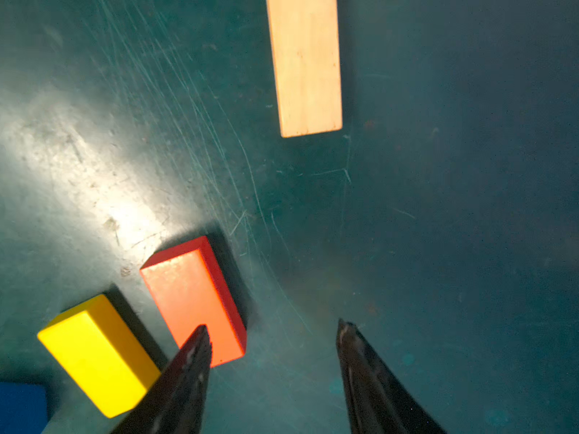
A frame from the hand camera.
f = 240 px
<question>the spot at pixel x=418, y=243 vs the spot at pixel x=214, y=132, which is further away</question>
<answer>The spot at pixel x=418, y=243.</answer>
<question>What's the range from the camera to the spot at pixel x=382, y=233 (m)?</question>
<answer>Approximately 0.134 m.</answer>
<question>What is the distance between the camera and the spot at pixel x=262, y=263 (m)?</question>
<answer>Approximately 0.130 m.</answer>
